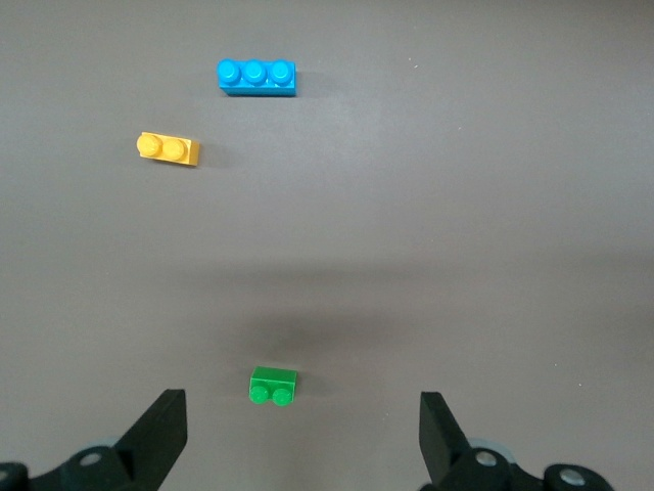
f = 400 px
Input: In image coordinates where y increases downward, which object has the bigger y value: the block seen at <255, 77> or the green brick seen at <273, 384>?
Output: The green brick
Input: If pixels are streamed from the bottom row upward, does the green brick seen at <273, 384> arrive before the block seen at <255, 77>?
Output: Yes
